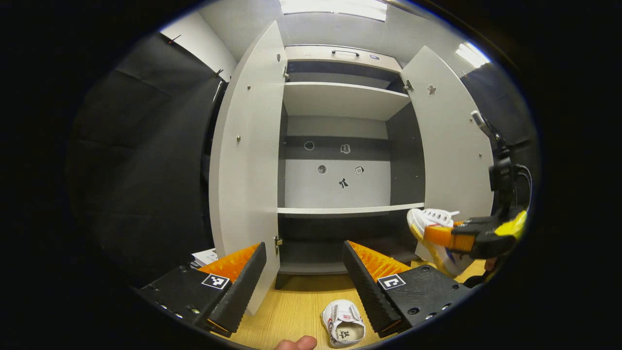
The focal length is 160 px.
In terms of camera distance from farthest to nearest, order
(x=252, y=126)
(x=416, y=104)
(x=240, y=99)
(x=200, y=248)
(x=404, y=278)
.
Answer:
(x=200, y=248)
(x=416, y=104)
(x=252, y=126)
(x=240, y=99)
(x=404, y=278)

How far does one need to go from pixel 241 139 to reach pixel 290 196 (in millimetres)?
488

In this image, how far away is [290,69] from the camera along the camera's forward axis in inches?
19.20

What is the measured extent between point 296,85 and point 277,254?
0.57 metres

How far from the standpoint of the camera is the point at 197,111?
0.68 m

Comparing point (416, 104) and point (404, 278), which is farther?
point (416, 104)

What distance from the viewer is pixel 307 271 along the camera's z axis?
1.117ft

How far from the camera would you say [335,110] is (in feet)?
1.95

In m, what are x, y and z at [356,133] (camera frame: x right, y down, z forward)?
(0.218, -0.224, 0.661)

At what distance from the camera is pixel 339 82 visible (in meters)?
0.56

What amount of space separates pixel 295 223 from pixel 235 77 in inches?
22.70

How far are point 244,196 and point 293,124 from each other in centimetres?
54.5

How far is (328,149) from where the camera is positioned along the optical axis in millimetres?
659

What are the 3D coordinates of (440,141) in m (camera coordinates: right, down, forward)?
(0.355, -0.111, 0.298)

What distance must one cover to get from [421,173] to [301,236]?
0.52m

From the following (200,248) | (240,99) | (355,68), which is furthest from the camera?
(200,248)

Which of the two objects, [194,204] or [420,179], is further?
[194,204]

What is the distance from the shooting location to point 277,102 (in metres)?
0.36

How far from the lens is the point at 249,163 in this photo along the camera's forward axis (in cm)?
22.2

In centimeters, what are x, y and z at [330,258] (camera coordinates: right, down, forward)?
(6.5, 28.6, 41.9)

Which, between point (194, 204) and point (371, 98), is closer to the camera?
point (371, 98)

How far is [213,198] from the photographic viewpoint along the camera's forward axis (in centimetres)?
13.9

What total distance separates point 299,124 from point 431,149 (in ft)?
1.77
